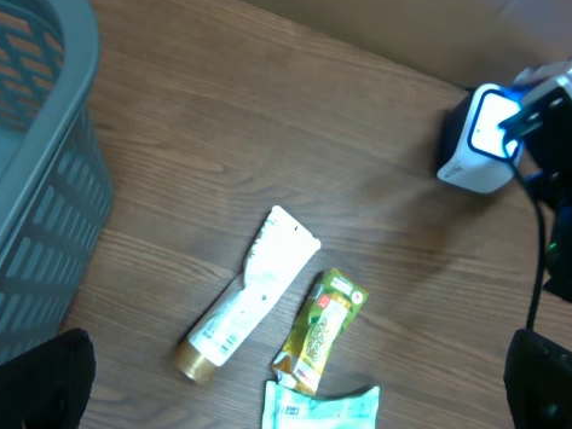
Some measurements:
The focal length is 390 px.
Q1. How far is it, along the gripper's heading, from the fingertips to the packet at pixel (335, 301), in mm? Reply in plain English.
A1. Close to 281 mm.

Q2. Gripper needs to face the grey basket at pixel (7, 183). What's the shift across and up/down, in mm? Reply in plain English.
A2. Jog 139 mm to the left and 1 mm up.

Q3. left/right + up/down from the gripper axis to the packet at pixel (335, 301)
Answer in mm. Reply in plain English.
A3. The sideways and vertical offset from the gripper's axis to the packet at pixel (335, 301) is 47 mm to the right and 211 mm down.

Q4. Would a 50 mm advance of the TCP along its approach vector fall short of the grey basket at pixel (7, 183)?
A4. Yes.

